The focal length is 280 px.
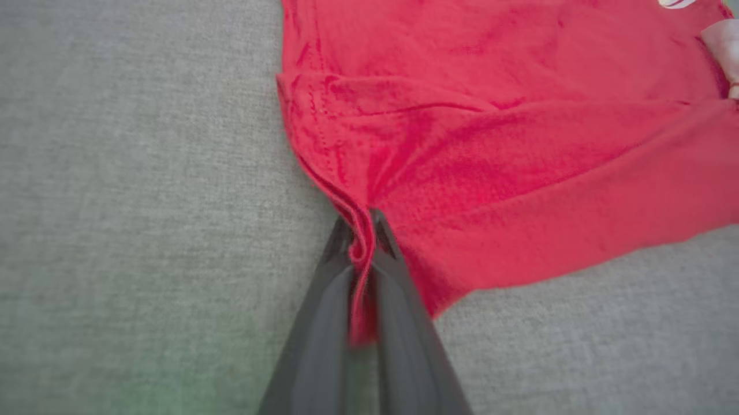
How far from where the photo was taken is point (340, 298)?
7.0 centimetres

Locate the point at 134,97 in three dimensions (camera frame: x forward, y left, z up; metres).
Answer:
(0.097, 0.082, 0.036)

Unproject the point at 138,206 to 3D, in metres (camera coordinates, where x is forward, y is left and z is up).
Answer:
(0.083, 0.069, -0.002)

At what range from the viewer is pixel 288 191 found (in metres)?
0.09

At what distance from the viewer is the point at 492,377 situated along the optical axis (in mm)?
85

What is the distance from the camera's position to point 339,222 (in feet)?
0.29

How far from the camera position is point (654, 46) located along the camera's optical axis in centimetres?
16.9

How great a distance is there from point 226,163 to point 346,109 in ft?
0.16

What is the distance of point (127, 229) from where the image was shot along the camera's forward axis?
8.1 centimetres

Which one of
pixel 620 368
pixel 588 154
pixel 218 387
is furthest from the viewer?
pixel 588 154

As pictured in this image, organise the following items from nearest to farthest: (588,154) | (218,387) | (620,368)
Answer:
(218,387) < (620,368) < (588,154)

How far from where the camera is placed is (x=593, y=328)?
0.315ft

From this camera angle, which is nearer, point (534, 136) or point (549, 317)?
point (549, 317)

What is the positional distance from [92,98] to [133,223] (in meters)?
0.05

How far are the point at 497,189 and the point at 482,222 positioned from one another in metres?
0.02

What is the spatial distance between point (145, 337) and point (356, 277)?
0.190 feet

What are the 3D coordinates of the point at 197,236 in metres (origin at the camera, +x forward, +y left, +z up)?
(0.083, 0.051, -0.011)

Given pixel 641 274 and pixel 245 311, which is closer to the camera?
pixel 245 311

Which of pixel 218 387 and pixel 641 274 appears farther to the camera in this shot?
pixel 641 274

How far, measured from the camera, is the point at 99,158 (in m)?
0.09

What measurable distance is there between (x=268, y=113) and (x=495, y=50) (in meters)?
0.12

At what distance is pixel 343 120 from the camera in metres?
0.11

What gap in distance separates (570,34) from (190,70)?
194 mm
